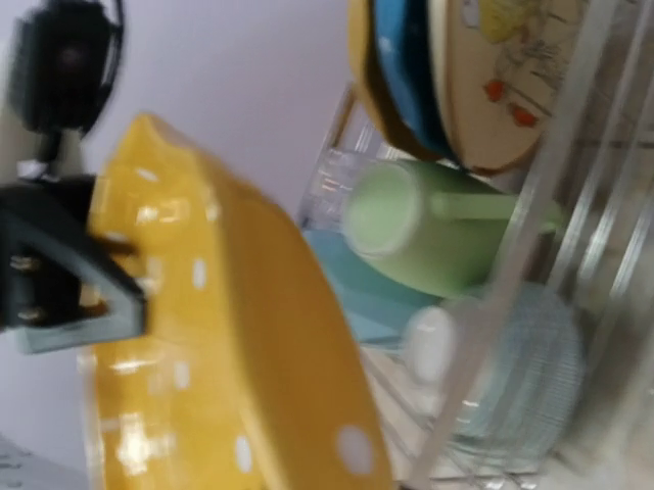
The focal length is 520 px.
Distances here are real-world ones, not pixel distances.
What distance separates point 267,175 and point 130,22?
259 mm

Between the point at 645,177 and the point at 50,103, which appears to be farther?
the point at 645,177

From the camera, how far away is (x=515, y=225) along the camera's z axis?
202 millimetres

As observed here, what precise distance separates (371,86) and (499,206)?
0.332ft

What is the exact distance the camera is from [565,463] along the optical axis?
0.261 metres

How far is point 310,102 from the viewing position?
0.667 metres

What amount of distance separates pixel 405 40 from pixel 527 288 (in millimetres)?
146

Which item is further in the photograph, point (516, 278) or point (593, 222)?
point (593, 222)

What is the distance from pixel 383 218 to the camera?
0.944ft

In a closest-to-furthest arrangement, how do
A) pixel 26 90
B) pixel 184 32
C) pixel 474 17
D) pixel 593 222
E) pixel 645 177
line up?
pixel 26 90 < pixel 474 17 < pixel 645 177 < pixel 593 222 < pixel 184 32

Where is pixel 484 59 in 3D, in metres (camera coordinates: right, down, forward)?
(0.086, -0.098, 0.259)

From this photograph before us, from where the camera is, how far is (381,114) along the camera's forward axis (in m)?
0.310

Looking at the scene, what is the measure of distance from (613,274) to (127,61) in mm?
573

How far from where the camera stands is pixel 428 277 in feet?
0.973

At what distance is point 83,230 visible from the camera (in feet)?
0.600

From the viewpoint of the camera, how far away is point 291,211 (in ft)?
2.264

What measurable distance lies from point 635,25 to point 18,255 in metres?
0.386

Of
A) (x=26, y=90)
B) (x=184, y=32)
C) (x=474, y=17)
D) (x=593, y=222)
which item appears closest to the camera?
(x=26, y=90)

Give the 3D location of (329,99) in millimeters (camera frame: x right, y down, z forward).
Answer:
(10, -193, 673)

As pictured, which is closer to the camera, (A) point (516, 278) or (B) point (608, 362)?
(A) point (516, 278)

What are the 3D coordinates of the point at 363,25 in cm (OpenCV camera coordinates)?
(2.3, -12.4, 27.8)

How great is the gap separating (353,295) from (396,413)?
138 mm

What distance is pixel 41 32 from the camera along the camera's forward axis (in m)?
0.175
